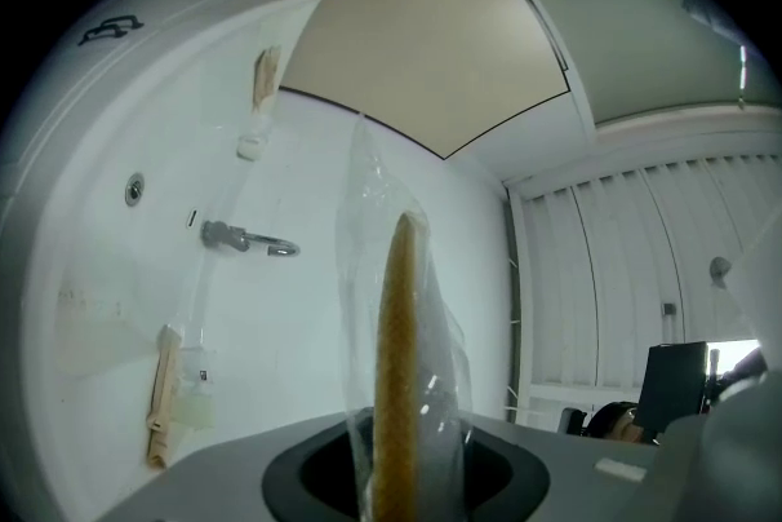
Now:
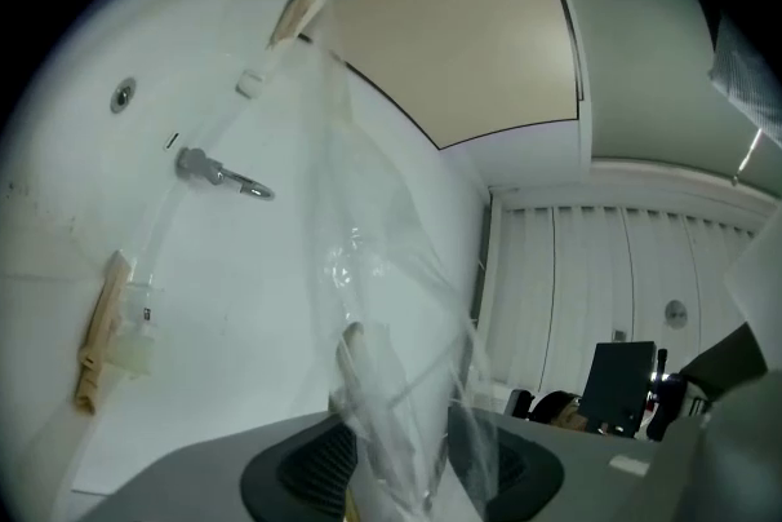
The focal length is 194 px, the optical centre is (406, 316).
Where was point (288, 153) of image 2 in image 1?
[302, 204]
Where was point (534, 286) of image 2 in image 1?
[572, 273]
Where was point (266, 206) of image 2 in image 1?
[293, 260]
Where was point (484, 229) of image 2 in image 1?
[507, 225]
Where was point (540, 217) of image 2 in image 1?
[561, 200]
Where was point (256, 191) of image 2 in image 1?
[281, 251]
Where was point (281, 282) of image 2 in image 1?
[322, 325]
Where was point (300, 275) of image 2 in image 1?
[338, 315]
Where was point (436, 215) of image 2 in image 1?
[456, 225]
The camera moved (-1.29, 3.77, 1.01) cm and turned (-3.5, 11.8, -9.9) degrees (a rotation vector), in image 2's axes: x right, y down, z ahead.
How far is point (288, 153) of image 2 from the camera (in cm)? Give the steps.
Match in image 1: (302, 204)
Lens distortion: too large to triangulate
Depth: about 43.8 cm
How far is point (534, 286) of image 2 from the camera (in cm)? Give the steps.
Match in image 1: (572, 273)
Lens distortion: too large to triangulate
Depth: about 153.2 cm
